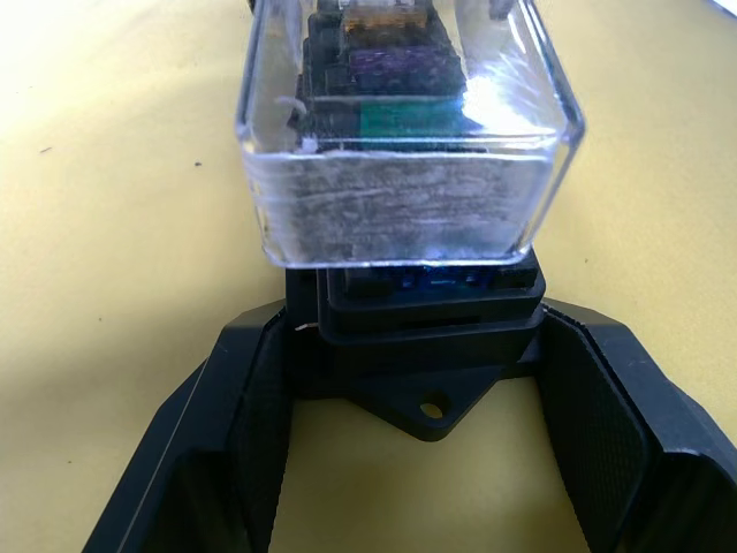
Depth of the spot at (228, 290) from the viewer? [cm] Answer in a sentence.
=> The spot at (228, 290) has a depth from the camera of 10.8 centimetres.
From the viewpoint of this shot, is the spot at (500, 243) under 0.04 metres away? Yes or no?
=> No
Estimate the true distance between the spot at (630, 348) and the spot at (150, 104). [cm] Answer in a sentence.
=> The distance of the spot at (630, 348) from the spot at (150, 104) is about 15.8 centimetres.
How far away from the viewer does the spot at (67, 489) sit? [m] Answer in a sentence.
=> Along the camera's viewing axis, the spot at (67, 489) is 0.082 metres out.
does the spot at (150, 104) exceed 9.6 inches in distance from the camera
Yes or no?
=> No
